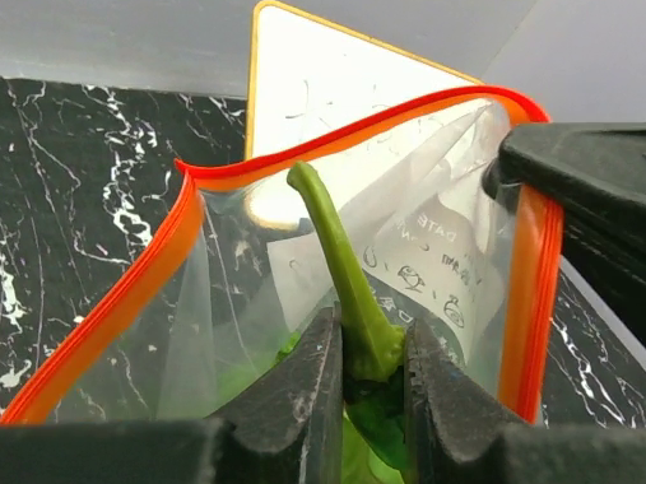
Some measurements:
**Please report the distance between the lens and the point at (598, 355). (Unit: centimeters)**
62.1 cm

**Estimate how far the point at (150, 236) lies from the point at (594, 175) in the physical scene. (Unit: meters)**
0.383 m

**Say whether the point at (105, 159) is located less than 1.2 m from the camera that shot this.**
Yes

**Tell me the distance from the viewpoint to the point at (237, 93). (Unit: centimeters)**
65.5 cm

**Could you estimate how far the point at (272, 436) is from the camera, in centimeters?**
7.2 cm

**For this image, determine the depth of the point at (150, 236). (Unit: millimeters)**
448 mm

